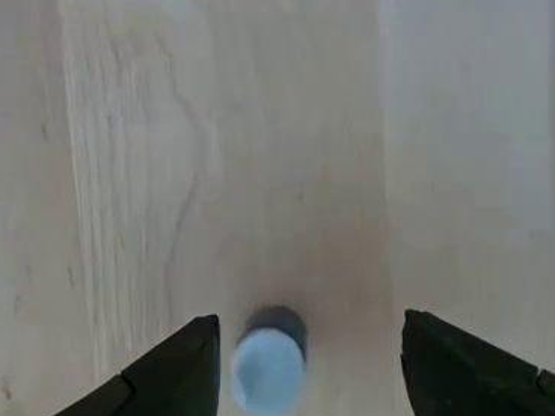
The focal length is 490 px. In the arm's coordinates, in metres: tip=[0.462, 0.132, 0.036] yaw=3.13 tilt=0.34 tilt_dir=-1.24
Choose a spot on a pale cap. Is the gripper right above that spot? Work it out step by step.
Pale cap: at (269, 370)
Going straight down, the gripper lands at: (309, 306)
Offset right in the picture: about -0.009 m
Offset up in the picture: about -0.010 m
Picture right, in the arm's axes = (cos(yaw), sin(yaw)) = (cos(3.13), sin(3.13)) = (-1.000, 0.012)
Picture up, in the arm's axes = (-sin(yaw), cos(yaw)) = (-0.012, -1.000)
Move = offset right * picture right + offset up * picture up = -0.009 * (-1.000, 0.012) + (-0.010) * (-0.012, -1.000) = (0.009, 0.010) m
Goal = tip + move = (0.462, 0.132) + (0.009, 0.010) = (0.471, 0.142) m
Length of the move = sqrt(0.009^2 + 0.010^2) = 0.013 m
Lined up (within 0.02 m)? 0.013 < 0.02, so yes
